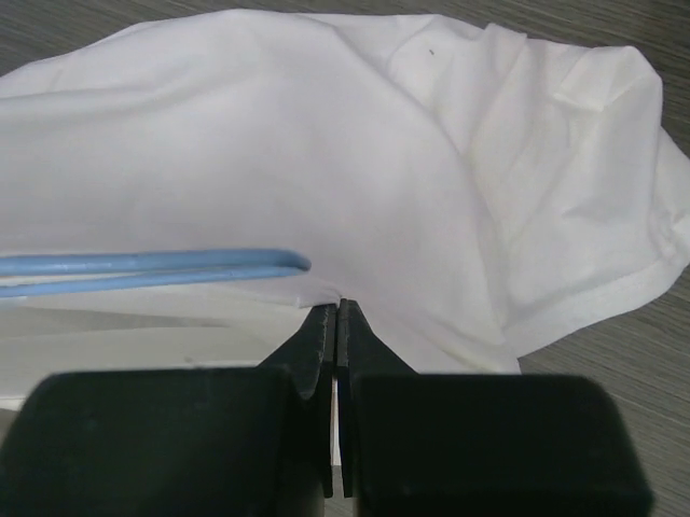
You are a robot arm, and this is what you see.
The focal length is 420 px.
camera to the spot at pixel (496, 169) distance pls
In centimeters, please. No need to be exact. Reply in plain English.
Maybe 22 centimeters.

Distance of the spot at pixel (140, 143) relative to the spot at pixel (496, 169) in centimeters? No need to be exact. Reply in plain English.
Best guess: 20 centimeters.

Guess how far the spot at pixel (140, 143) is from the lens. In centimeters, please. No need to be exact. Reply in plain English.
Estimated at 24 centimeters.

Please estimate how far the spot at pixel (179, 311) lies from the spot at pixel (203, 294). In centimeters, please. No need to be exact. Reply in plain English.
Around 2 centimeters, point to point.

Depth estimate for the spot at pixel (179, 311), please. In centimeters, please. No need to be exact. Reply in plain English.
It's roughly 22 centimeters from the lens.

